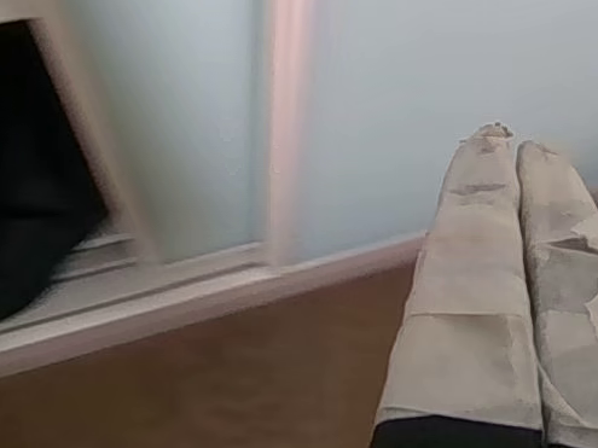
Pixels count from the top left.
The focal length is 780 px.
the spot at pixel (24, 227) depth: 811 mm
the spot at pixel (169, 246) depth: 835 mm
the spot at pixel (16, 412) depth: 1008 mm
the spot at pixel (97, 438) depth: 998 mm
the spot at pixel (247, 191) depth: 755 mm
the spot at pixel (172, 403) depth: 1017 mm
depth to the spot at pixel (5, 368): 964 mm
